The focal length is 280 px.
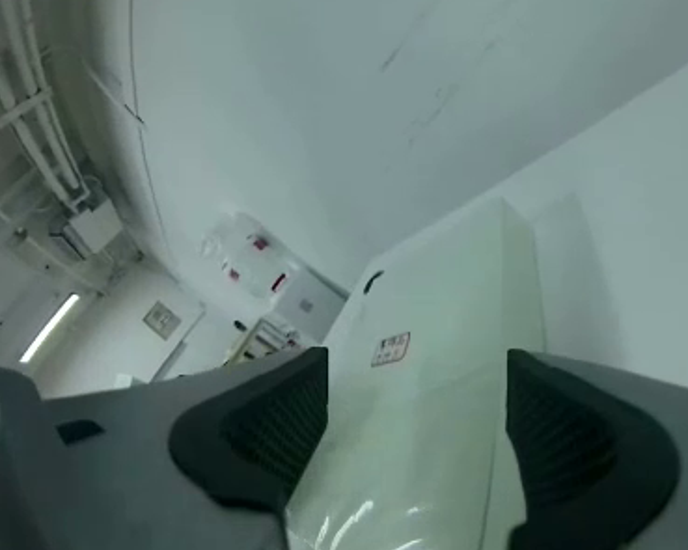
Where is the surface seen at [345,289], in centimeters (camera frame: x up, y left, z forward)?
(-8.0, -0.9, 153.1)

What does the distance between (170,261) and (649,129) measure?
4.800 metres

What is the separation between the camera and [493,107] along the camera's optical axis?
0.450 m

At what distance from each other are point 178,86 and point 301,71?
694 mm

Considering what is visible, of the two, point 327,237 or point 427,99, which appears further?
point 327,237

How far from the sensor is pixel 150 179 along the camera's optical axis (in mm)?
1982

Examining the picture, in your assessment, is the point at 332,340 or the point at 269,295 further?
the point at 269,295

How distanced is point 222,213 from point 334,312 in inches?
33.79

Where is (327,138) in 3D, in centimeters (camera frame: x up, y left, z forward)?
(39.2, 6.1, 76.9)

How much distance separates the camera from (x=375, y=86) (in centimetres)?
55.5

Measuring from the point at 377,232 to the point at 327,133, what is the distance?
0.394 meters

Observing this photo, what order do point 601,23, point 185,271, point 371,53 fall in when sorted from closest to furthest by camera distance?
point 601,23, point 371,53, point 185,271

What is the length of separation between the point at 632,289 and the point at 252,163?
1183 millimetres

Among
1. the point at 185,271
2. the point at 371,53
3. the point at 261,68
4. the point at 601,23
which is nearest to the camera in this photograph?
the point at 601,23

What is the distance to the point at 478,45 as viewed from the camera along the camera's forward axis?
1.206ft

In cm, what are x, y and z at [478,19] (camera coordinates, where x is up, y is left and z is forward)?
(44.9, -22.1, 32.9)

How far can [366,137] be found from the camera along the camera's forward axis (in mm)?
689

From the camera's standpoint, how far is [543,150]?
0.460m

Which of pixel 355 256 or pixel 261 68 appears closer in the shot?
pixel 261 68

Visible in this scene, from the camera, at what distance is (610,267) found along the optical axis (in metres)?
0.159

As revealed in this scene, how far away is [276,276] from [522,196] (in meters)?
1.334

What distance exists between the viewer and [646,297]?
0.123 meters

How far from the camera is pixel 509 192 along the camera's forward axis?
36.2 centimetres
